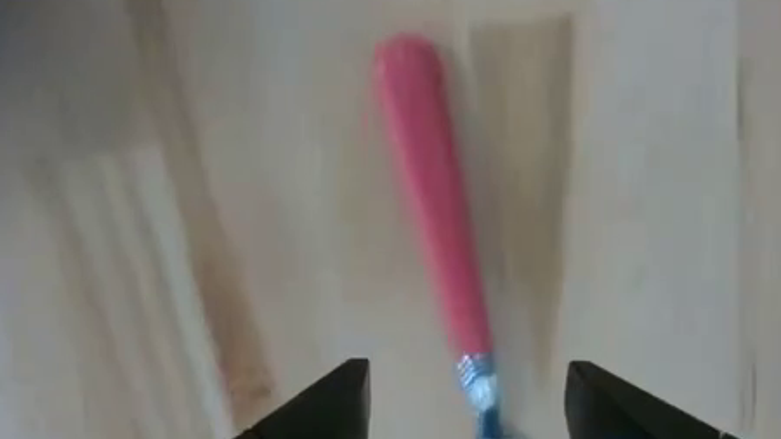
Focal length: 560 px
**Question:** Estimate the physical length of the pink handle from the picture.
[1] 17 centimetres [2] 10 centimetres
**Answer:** 2

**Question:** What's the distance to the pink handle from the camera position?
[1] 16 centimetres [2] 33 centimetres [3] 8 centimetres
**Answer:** 1

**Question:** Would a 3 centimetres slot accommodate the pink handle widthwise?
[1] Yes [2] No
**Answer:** 1

